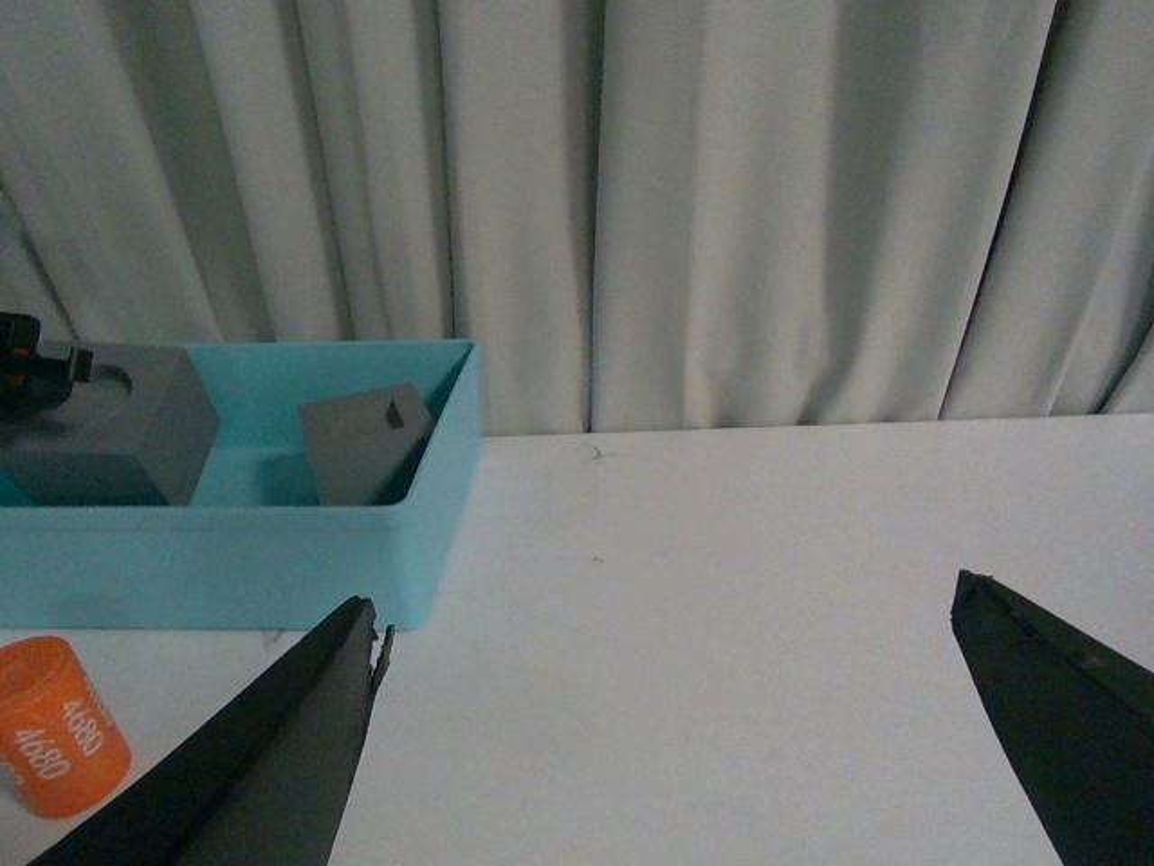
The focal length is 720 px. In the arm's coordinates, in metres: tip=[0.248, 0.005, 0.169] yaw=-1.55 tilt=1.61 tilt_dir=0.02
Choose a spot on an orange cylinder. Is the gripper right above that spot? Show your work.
Orange cylinder: at (65, 756)
Where the gripper would land: below the image
Offset right in the image ≈ -0.257 m
Offset up in the image ≈ 0.149 m
Image right, in the arm's axes = (cos(yaw), sin(yaw)) = (cos(-1.55), sin(-1.55)) = (0.021, -1.000)
Image up, in the arm's axes = (-sin(yaw), cos(yaw)) = (1.000, 0.021)
Move = offset right · image right + offset up · image up = -0.257 · (0.021, -1.000) + 0.149 · (1.000, 0.021) = (0.144, 0.260) m
Goal = tip + move = (0.248, 0.005) + (0.144, 0.260) = (0.392, 0.265) m
Distance to move = √(0.144² + 0.260²) = 0.297 m
Lined up (within 0.02 m)? 0.297 ≥ 0.02, so no
